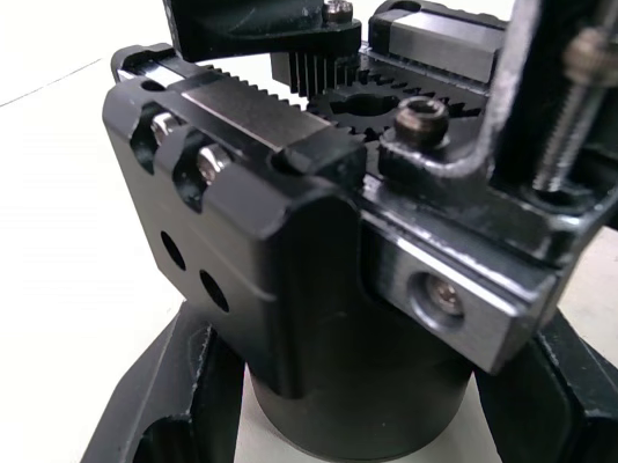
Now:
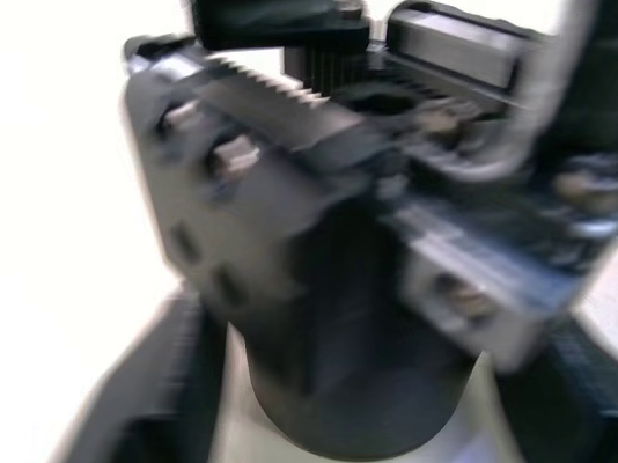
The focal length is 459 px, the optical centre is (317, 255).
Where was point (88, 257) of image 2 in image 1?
[94, 249]
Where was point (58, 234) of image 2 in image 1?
[66, 225]
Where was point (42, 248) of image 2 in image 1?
[50, 238]
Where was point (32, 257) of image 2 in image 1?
[40, 247]
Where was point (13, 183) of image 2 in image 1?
[25, 174]
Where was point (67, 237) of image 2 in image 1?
[75, 229]
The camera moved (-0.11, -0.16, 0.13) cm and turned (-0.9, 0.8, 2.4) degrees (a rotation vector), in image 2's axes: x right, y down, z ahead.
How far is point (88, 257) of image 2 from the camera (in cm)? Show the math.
In image 1: (94, 249)
Lens distortion: small
Corrected for the turn = (94, 249) rotated by (0.9, -0.8, -2.4) degrees = (86, 251)
Parallax in y = 251 − 257 = -6 px, too small to triangulate
Depth ≈ 12.7 cm
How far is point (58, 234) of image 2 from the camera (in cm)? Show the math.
In image 1: (66, 225)
Lens distortion: small
Corrected for the turn = (66, 225) rotated by (0.9, -0.8, -2.4) degrees = (56, 228)
Parallax in y = 228 − 234 = -6 px, too small to triangulate
Depth ≈ 13.5 cm
